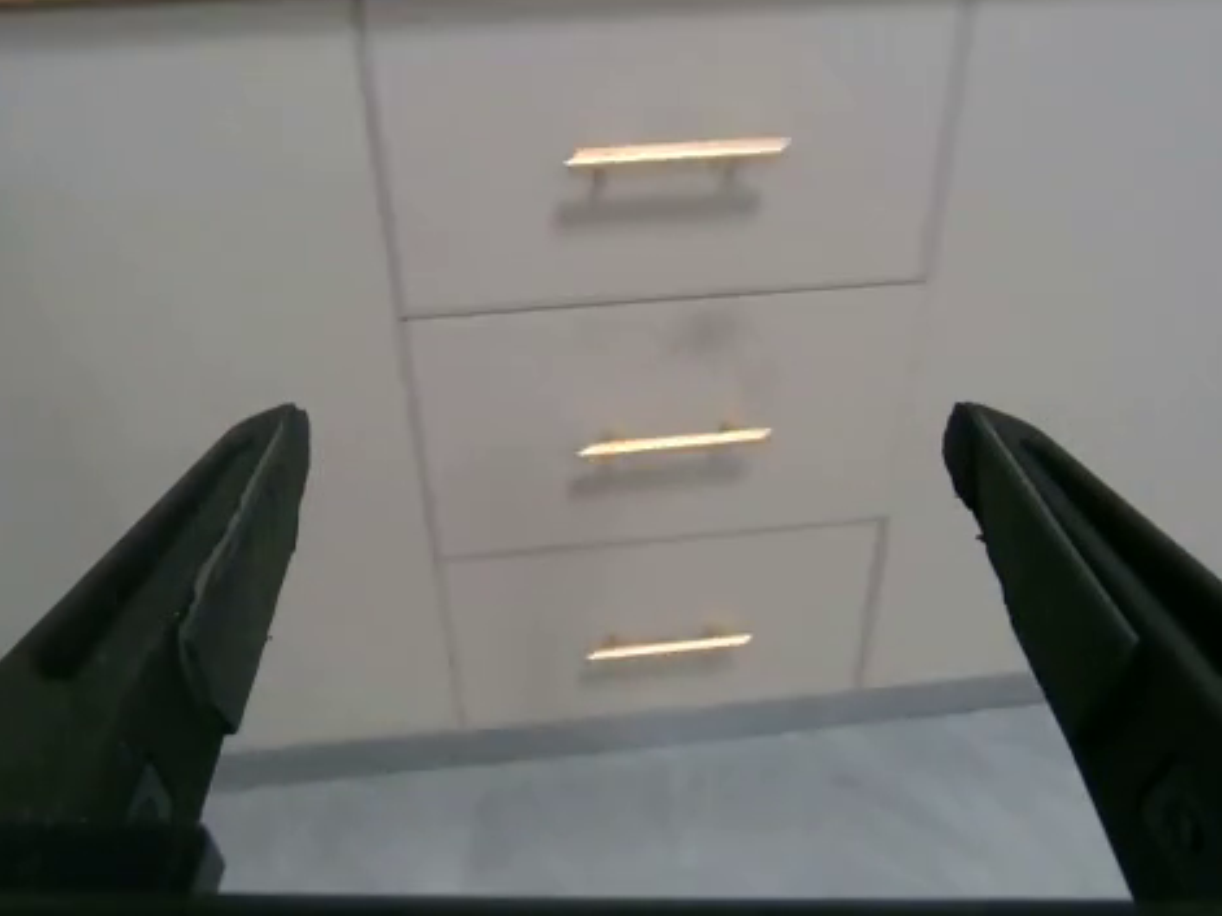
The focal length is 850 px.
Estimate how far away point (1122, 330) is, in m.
0.715
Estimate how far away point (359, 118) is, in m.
0.569
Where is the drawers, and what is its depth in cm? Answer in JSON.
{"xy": [668, 395], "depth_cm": 70.4}
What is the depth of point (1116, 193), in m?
0.651
